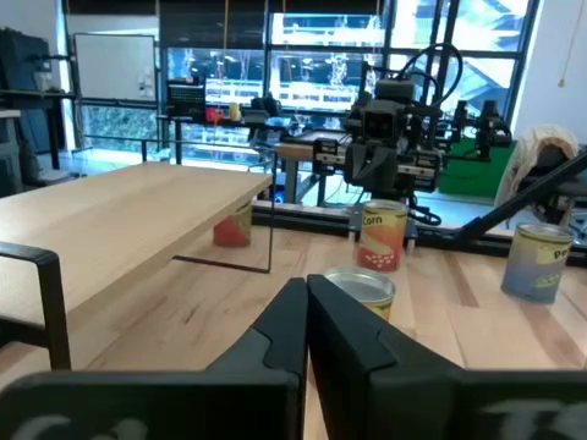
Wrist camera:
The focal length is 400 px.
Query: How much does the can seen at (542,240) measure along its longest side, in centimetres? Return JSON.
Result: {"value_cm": 10.5}
